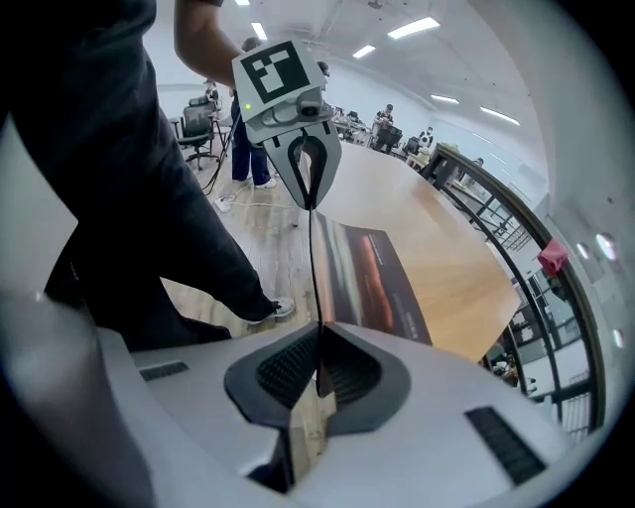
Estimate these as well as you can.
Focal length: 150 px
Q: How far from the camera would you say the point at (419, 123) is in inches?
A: ~149 inches
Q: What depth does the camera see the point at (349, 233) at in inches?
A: ~11 inches
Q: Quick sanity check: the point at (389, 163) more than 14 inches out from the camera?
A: Yes
